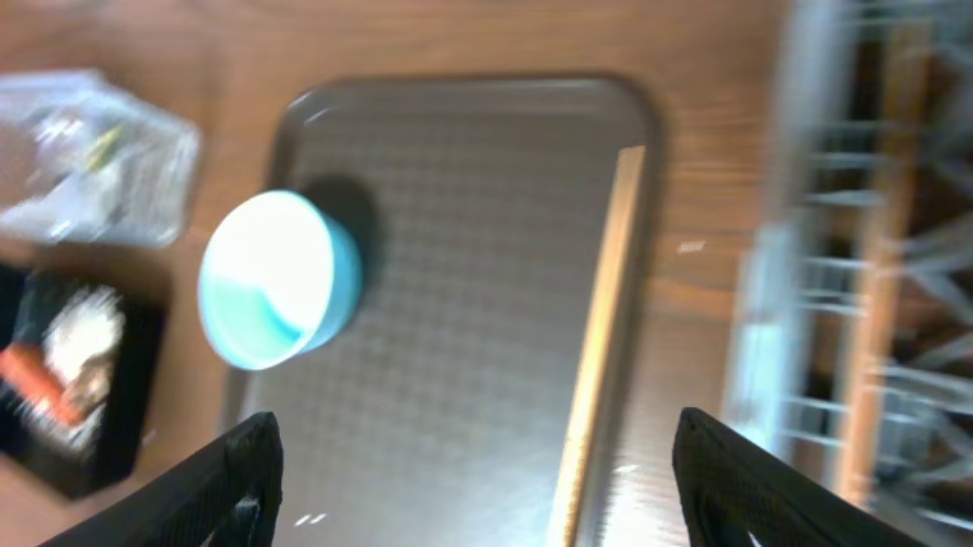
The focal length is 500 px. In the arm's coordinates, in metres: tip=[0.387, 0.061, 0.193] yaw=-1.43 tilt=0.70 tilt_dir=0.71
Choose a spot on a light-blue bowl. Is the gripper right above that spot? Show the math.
Light-blue bowl: at (277, 277)
Where the gripper would land: (633, 380)
Offset right in the image: about -0.273 m
Offset up in the image: about 0.073 m
Image right, in the arm's axes = (cos(yaw), sin(yaw)) = (cos(-1.43), sin(-1.43)) = (0.140, -0.990)
Image up, in the arm's axes = (-sin(yaw), cos(yaw)) = (0.990, 0.140)
Move = offset right * image right + offset up * image up = -0.273 * (0.140, -0.990) + 0.073 * (0.990, 0.140) = (0.034, 0.280) m
Target = tip + move = (0.387, 0.061) + (0.034, 0.280) = (0.421, 0.341) m
Length of the move = sqrt(0.034^2 + 0.280^2) = 0.282 m
Lined up (within 0.02 m)? 0.282 >= 0.02, so no
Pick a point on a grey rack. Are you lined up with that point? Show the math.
Grey rack: at (867, 228)
Where the gripper would land: (633, 380)
Offset right in the image: about 0.111 m
Offset up in the image: about 0.074 m
Image right, in the arm's axes = (cos(yaw), sin(yaw)) = (cos(-1.43), sin(-1.43)) = (0.140, -0.990)
Image up, in the arm's axes = (-sin(yaw), cos(yaw)) = (0.990, 0.140)
Move = offset right * image right + offset up * image up = 0.111 * (0.140, -0.990) + 0.074 * (0.990, 0.140) = (0.089, -0.100) m
Target = tip + move = (0.387, 0.061) + (0.089, -0.100) = (0.476, -0.039) m
Length of the move = sqrt(0.089^2 + (-0.100)^2) = 0.134 m
Lined up (within 0.02 m)? 0.134 >= 0.02, so no
